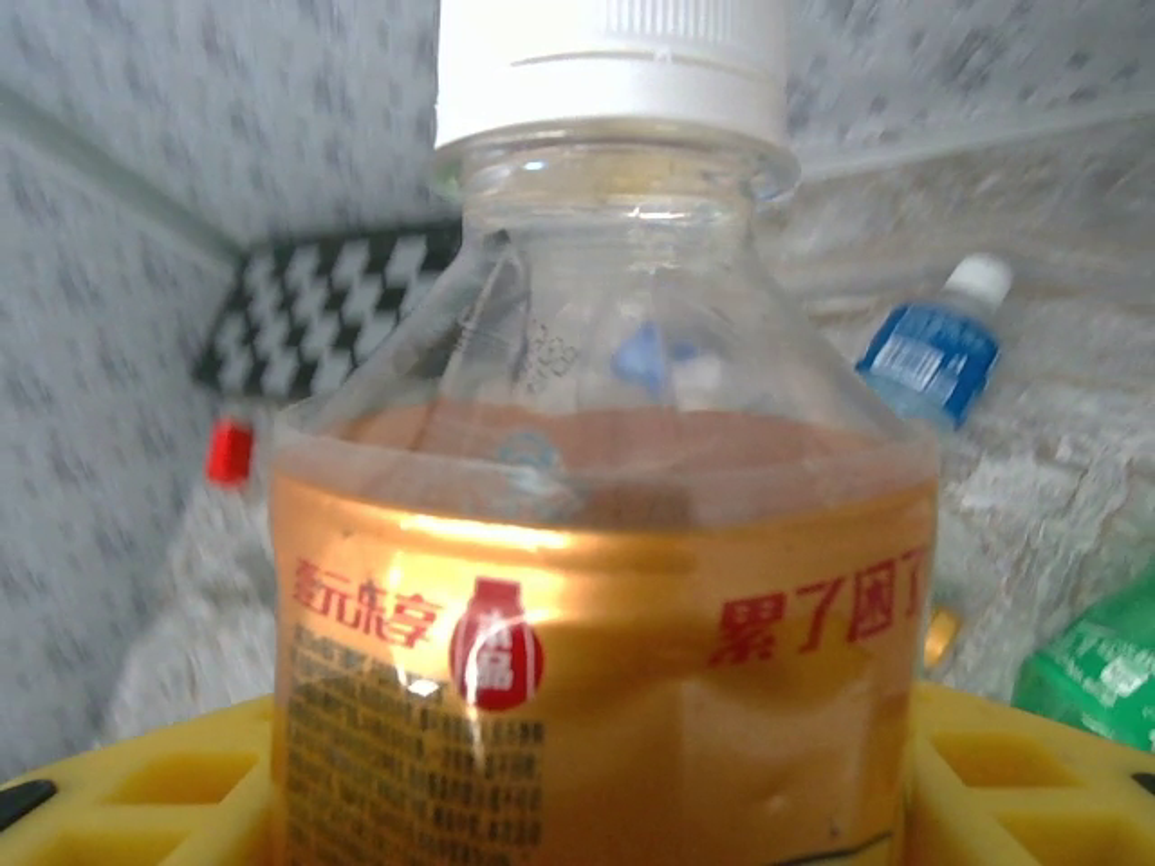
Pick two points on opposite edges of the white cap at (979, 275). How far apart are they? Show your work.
Actual size: about 3.0 cm
Edges: (957, 266), (1010, 289)
Size in the image = sqrt((1010 - 957)^2 + (289 - 266)^2) = 58 px
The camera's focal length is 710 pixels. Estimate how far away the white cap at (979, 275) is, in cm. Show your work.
Depth = focal length * actual size / size in the image = 710 * 3.0 / 58 = 36.7 cm
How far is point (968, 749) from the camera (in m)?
0.070
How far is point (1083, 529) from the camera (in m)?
0.351
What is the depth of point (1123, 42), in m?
0.418
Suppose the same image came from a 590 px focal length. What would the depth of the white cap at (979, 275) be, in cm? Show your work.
Depth = focal length * actual size / size in the image = 590 * 3.0 / 58 = 30.5 cm
